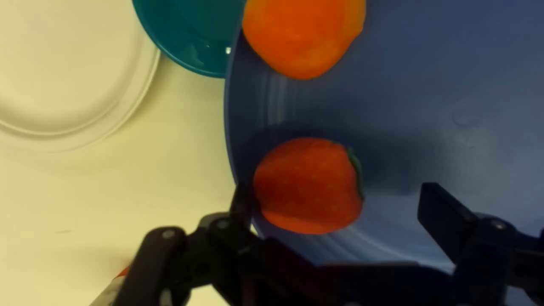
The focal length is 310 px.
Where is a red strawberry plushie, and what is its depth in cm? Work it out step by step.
Location: (307, 181)
Edge pixels: (255, 191), (359, 181)
Apparent size = √((359 − 255)² + (191 − 181)²) = 104 px
Real size ≈ 5.1 cm
Depth = focal length × real size / apparent size = 310 × 5.1 / 104 = 15.2 cm
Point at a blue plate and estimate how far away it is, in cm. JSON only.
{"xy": [427, 99], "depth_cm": 17.3}
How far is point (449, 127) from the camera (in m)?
0.175
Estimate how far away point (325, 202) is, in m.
0.144
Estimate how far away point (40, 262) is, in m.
0.247
